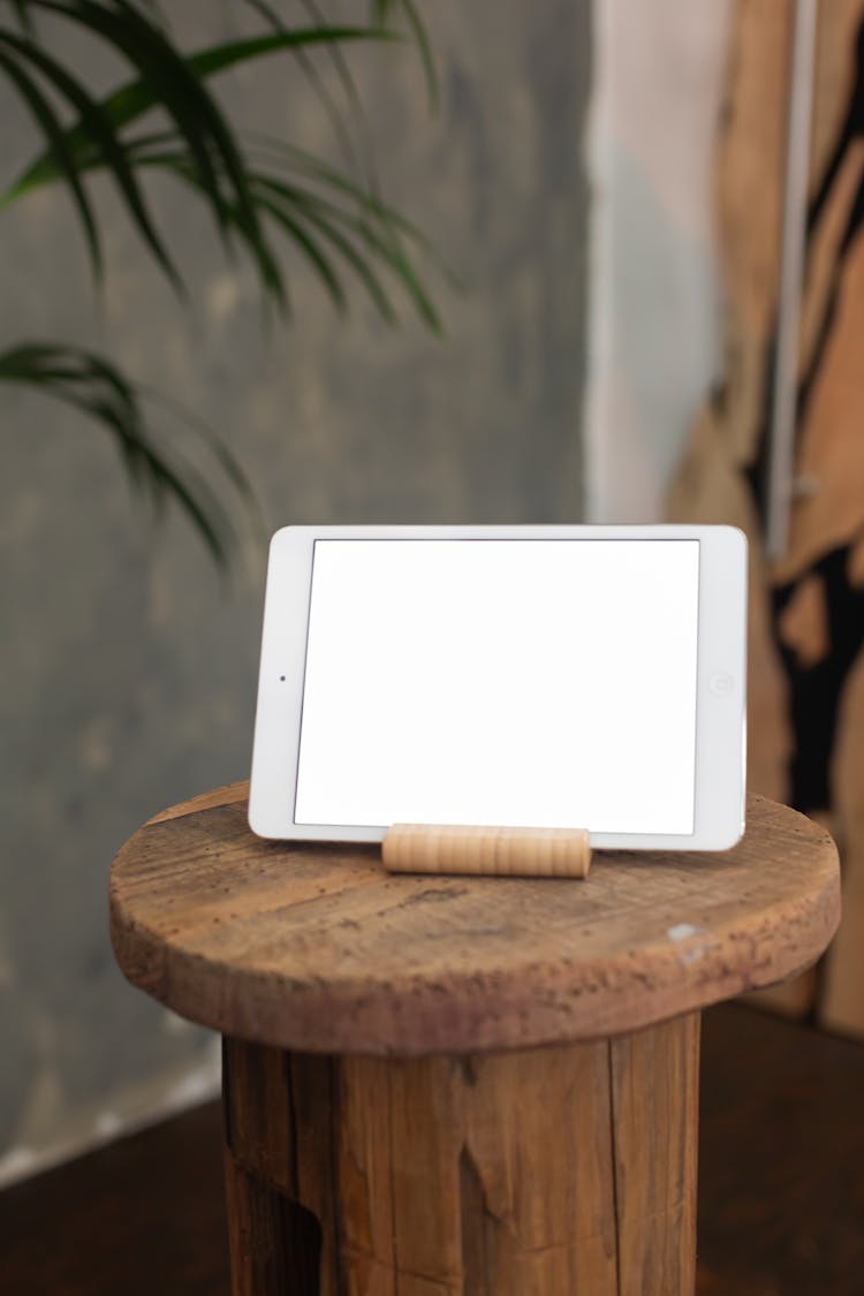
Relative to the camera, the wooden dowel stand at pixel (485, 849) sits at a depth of 734 mm.
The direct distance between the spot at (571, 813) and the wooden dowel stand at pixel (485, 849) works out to 43 mm.
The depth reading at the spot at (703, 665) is 765 mm.
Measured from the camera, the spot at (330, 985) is 654 mm away.
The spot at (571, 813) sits 752 mm from the camera.
